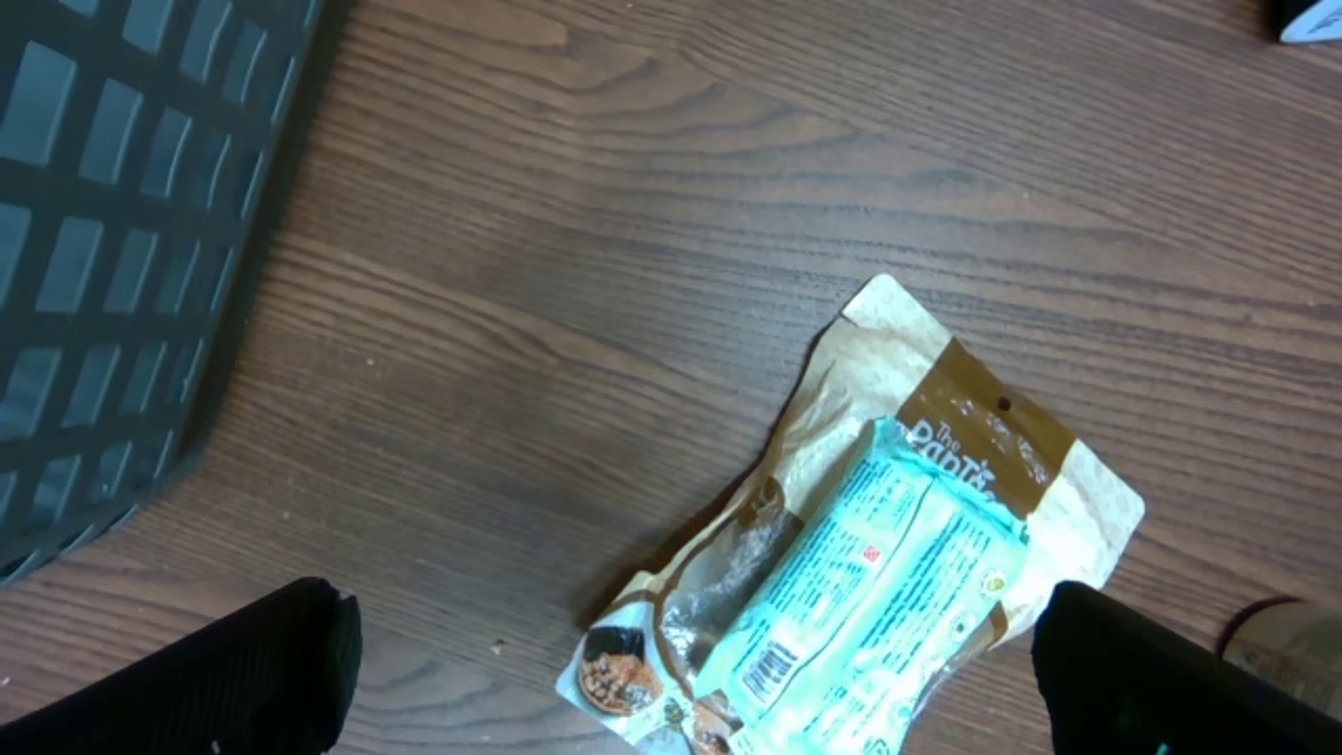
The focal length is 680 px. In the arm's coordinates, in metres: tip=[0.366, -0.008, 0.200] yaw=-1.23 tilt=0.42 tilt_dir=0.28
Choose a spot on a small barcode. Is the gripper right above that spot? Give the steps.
Small barcode: at (770, 670)
Going straight down, the gripper lands at: (657, 438)
Error right in the image ≈ 0.043 m
Error up in the image ≈ -0.081 m
Image right, in the arm's axes = (cos(yaw), sin(yaw)) = (cos(-1.23), sin(-1.23)) = (0.334, -0.942)
Image up, in the arm's axes = (-sin(yaw), cos(yaw)) = (0.942, 0.334)
Move = error right × image right + error up × image up = 0.043 × (0.334, -0.942) + (-0.081) × (0.942, 0.334) = (-0.062, -0.068) m
Target = tip + move = (0.366, -0.008) + (-0.062, -0.068) = (0.304, -0.076) m
Length of the move = √((-0.062)² + (-0.068)²) = 0.092 m
Lined up (within 0.02 m)? 0.092 ≥ 0.02, so no
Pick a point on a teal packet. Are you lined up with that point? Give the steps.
Teal packet: at (892, 577)
Going straight down, the gripper lands at: (657, 438)
Error right in the image ≈ 0.087 m
Error up in the image ≈ -0.045 m
Image right, in the arm's axes = (cos(yaw), sin(yaw)) = (cos(-1.23), sin(-1.23)) = (0.334, -0.942)
Image up, in the arm's axes = (-sin(yaw), cos(yaw)) = (0.942, 0.334)
Move = error right × image right + error up × image up = 0.087 × (0.334, -0.942) + (-0.045) × (0.942, 0.334) = (-0.013, -0.097) m
Target = tip + move = (0.366, -0.008) + (-0.013, -0.097) = (0.353, -0.105) m
Length of the move = √((-0.013)² + (-0.097)²) = 0.098 m
Lined up (within 0.02 m)? 0.098 ≥ 0.02, so no
